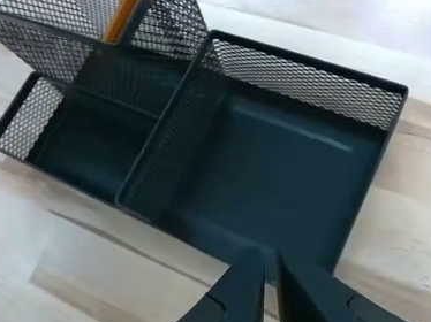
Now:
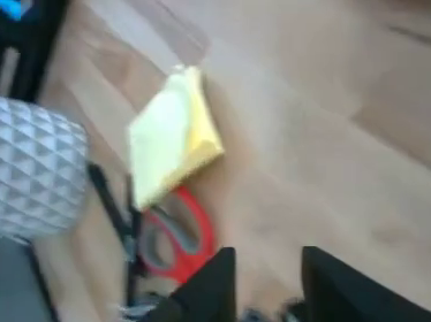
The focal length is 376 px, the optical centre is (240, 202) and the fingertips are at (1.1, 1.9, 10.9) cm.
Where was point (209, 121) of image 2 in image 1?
out of view
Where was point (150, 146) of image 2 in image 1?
out of view
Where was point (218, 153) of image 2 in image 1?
out of view
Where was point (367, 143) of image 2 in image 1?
[41, 298]
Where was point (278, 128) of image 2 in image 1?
out of view
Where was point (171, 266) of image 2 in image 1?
out of view
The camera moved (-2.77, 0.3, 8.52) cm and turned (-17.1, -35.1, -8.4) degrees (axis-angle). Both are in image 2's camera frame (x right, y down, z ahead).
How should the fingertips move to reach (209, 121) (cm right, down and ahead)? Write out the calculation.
Same point in image 1: out of view, so can't triangulate
Depth ≈ 23.0 cm
Right of the camera = (x - centre x) · depth / focal length = (209 - 240) · 23.0 / 376 = -1.9 cm
Down from the camera = (y - centre y) · depth / focal length = (121 - 202) · 23.0 / 376 = -5.0 cm
Offset = (right, down, depth) - fingertips = (-1.9, -5.0, 23.0) - (1.1, 1.9, 10.9) = (-3.0, -6.9, 12.1) cm
Between the fingers? no
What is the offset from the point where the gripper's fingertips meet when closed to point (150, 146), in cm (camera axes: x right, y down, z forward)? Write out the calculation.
Same point in image 1: out of view, so can't triangulate
Depth ≈ 26.0 cm
Right of the camera = (x - centre x) · depth / focal length = (150 - 240) · 26.0 / 376 = -6.2 cm
Down from the camera = (y - centre y) · depth / focal length = (146 - 202) · 26.0 / 376 = -3.9 cm
Offset = (right, down, depth) - fingertips = (-6.2, -3.9, 26.0) - (1.1, 1.9, 10.9) = (-7.3, -5.8, 15.1) cm
Between the fingers? no
